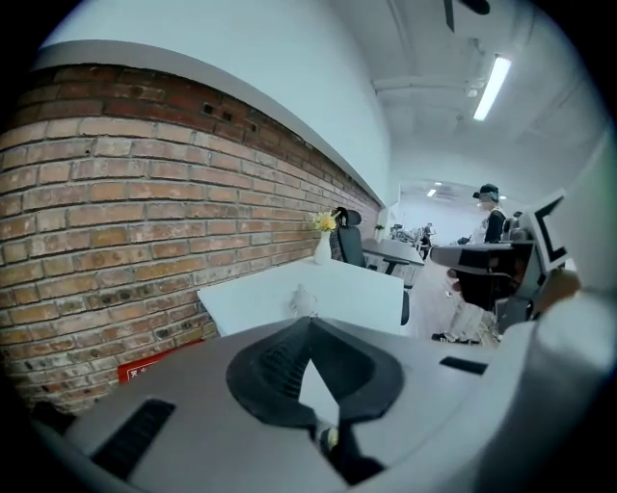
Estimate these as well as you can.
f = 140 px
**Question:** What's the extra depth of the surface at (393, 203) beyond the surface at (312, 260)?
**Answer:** 184 cm

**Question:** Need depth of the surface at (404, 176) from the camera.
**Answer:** 256 cm

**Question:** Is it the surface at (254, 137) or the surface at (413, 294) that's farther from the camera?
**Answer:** The surface at (413, 294)

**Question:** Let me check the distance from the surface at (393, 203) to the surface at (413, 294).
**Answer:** 187 cm

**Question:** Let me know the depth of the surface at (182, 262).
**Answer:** 39 cm

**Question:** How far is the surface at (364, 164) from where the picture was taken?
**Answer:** 121 cm

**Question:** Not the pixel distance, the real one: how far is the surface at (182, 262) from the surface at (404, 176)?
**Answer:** 361 cm

